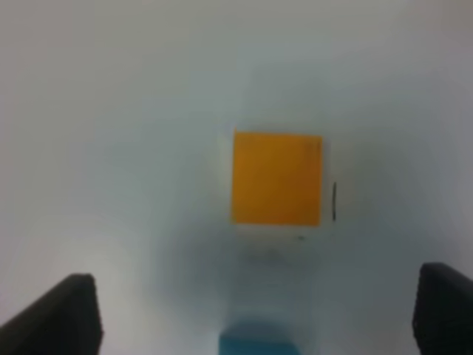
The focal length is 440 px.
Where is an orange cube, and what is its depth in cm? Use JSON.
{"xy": [278, 177], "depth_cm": 19.2}
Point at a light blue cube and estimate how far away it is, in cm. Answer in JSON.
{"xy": [256, 344], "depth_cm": 22.1}
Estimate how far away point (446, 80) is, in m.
0.238
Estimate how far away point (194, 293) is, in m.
0.222
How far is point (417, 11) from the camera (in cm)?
24.1
